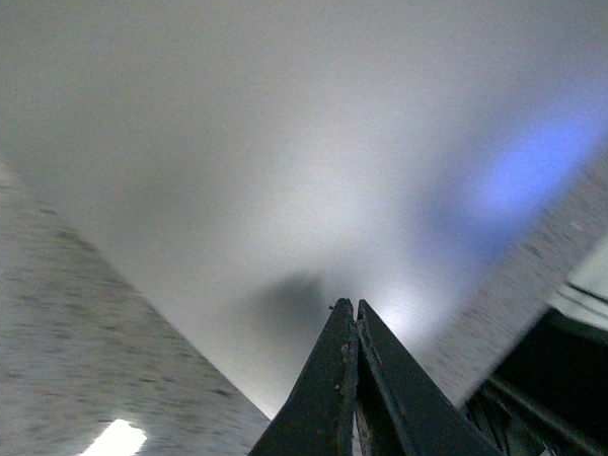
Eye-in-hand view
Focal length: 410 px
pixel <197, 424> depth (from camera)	16 cm
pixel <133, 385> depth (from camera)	16 cm
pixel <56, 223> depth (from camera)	16 cm
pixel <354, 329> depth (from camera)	8 cm
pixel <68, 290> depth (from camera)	16 cm
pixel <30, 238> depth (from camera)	16 cm
